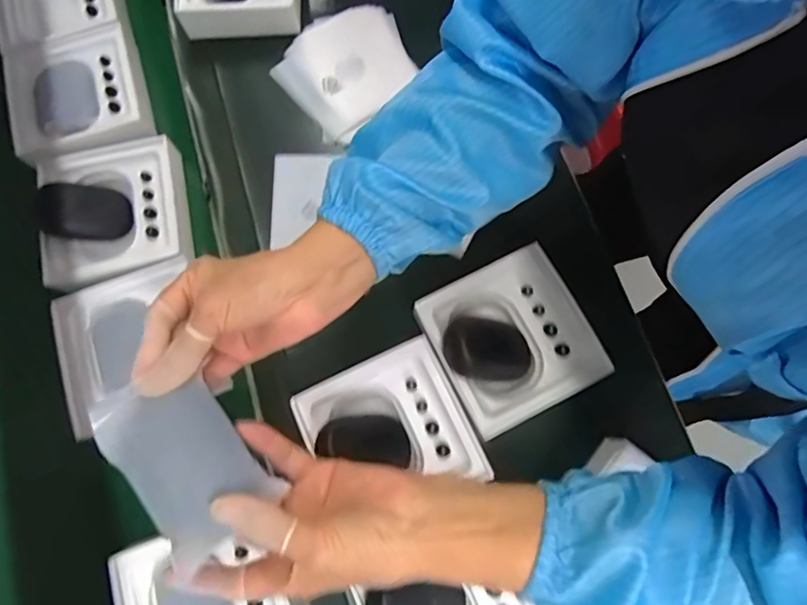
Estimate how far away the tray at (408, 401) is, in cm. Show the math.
Endpoints: (419, 335), (490, 480)
True span ≈ 14.4 cm
Apparent span = sqrt((490 - 419)^2 + (480 - 335)^2) = 161 px
Focal length ≈ 520 px
Distance from the camera = focal length * true span / apparent span = 520 * 14.4 / 161 = 46.5 cm
